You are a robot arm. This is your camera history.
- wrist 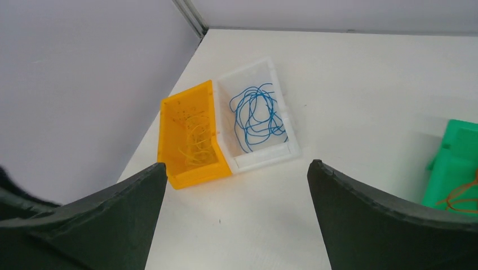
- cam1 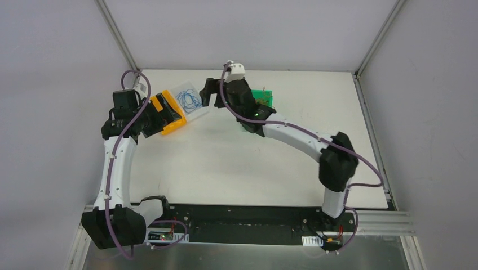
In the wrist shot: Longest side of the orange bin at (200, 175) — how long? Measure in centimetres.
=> Along its longest axis, the orange bin at (200, 175) measures 18.8 centimeters.
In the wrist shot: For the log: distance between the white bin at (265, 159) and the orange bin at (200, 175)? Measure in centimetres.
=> Straight-line distance, the white bin at (265, 159) to the orange bin at (200, 175): 12.0 centimeters.
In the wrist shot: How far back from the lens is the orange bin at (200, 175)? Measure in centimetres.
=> The estimated depth of the orange bin at (200, 175) from the camera is 43.6 centimeters.
